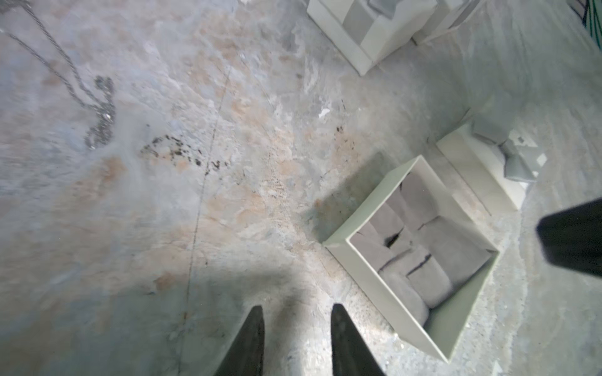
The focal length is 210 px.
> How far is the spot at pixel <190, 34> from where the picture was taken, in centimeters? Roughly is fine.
15 cm
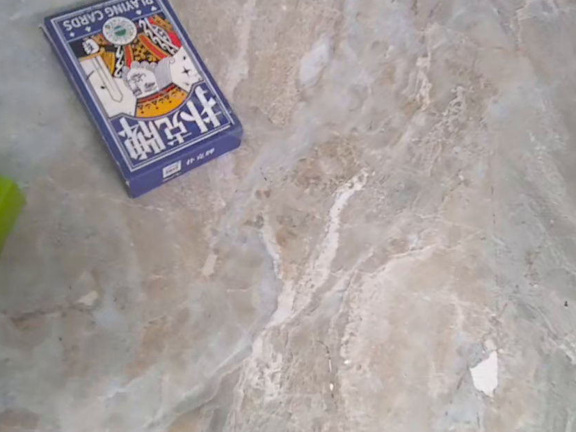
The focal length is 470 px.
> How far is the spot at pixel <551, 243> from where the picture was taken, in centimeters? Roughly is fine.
27 cm
